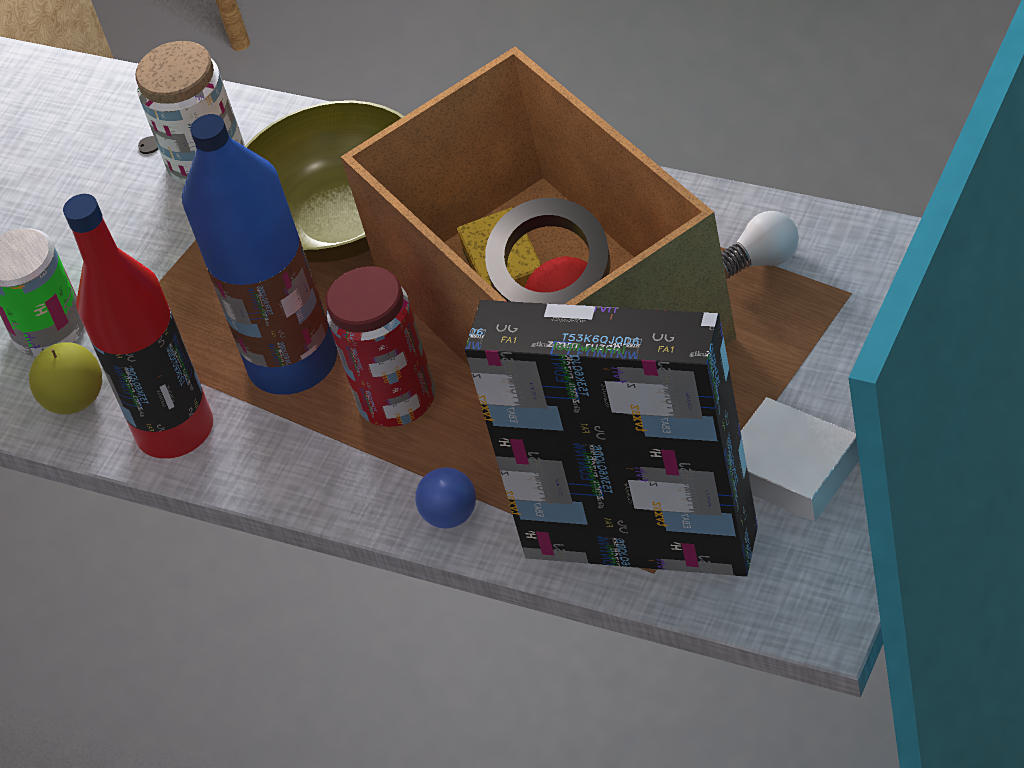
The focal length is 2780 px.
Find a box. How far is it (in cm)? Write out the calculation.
Position in the image: (796, 458)
Edge pixels: (774, 504), (812, 416)
Apparent size = √((812 - 774)² + (504 - 416)²) = 96 px
Actual size ≈ 8.6 cm
Depth = focal length · actual size / apparent size = 2780 · 8.6 / 96 = 249.0 cm
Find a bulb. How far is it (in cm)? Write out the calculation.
Position in the image: (762, 243)
Edge pixels: (721, 252), (797, 231)
Apparent size = √((797 - 721)² + (252 - 231)²) = 79 px
Actual size ≈ 7.3 cm
Depth = focal length · actual size / apparent size = 2780 · 7.3 / 79 = 256.9 cm
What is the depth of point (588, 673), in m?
3.208
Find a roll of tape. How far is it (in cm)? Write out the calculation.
Position in the image: (538, 218)
Edge pixels: (486, 251), (608, 251)
Apparent size = 608 - 486 = 122 px
Actual size ≈ 10.9 cm
Depth = focal length · actual size / apparent size = 2780 · 10.9 / 122 = 248.4 cm
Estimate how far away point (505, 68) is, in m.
2.599
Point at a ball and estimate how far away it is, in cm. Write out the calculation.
Position in the image: (445, 497)
Edge pixels: (424, 476), (466, 519)
Apparent size = √((466 - 424)² + (519 - 476)²) = 60 px
Actual size ≈ 5.3 cm
Depth = focal length · actual size / apparent size = 2780 · 5.3 / 60 = 245.6 cm
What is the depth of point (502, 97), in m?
2.620
